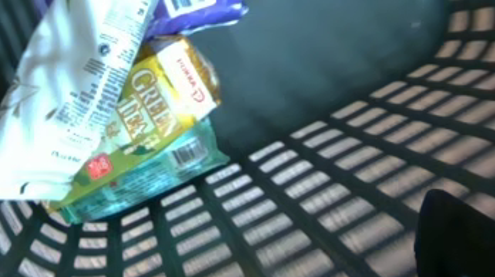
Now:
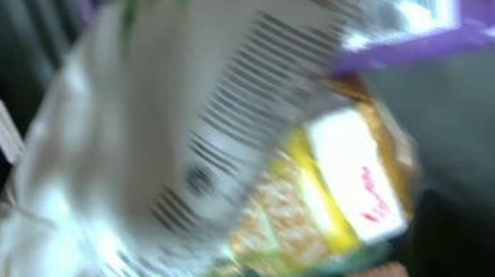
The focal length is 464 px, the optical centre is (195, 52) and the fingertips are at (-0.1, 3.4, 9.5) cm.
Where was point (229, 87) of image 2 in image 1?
[114, 9]
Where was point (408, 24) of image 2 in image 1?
[194, 3]
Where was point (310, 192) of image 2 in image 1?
[165, 90]
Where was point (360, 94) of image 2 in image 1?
[180, 37]
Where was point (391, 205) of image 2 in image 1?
[205, 92]
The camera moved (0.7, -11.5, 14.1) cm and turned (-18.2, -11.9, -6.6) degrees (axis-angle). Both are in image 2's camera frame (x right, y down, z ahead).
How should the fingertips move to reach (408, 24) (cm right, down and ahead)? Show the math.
In image 1: (194, 3)
Lens distortion: small
With the camera's turn undone = (194, 3) rotated by (18.2, 11.9, 6.6) degrees = (312, -154)
Parallax in y = -154 - 24 = -178 px
Pixels from centre = -154 - 52 = -206 px
Depth = (focal length * move down - pixels from centre * move ahead) / parallax = (464 * (-11.5) - (-206) * 14.1) / (-178) = (-5336 - (-2904.6)) / (-178) = -2431.4 / (-178) = 13.7 cm
Right of the camera = (x - centre x) * depth / focal length = (408 - 195) * 13.7 / 464 = 6.3 cm
Down from the camera = (y - centre y) * depth / focal length = (24 - 52) * 13.7 / 464 = -0.8 cm
Offset = (right, down, depth) - fingertips = (6.3, -0.8, 13.7) - (-0.1, 3.4, 9.5) = (6.4, -4.2, 4.2) cm
Would the fingertips close on that exact spot? no
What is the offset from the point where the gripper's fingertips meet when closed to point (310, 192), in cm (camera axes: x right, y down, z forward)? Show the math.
In image 1: (165, 90)
Lens distortion: small
With the camera's turn undone = (165, 90) rotated by (18.2, 11.9, 6.6) degrees = (267, -58)
Parallax in y = -58 - 192 = -250 px
Pixels from centre = -58 - 52 = -110 px
Depth = (focal length * move down - pixels from centre * move ahead) / parallax = (464 * (-11.5) - (-110) * 14.1) / (-250) = (-5336 - (-1551)) / (-250) = -3785 / (-250) = 15.1 cm
Right of the camera = (x - centre x) * depth / focal length = (310 - 195) * 15.1 / 464 = 3.7 cm
Down from the camera = (y - centre y) * depth / focal length = (192 - 52) * 15.1 / 464 = 4.6 cm
Offset = (right, down, depth) - fingertips = (3.7, 4.6, 15.1) - (-0.1, 3.4, 9.5) = (3.8, 1.2, 5.6) cm
Would the fingertips close on that exact spot? no
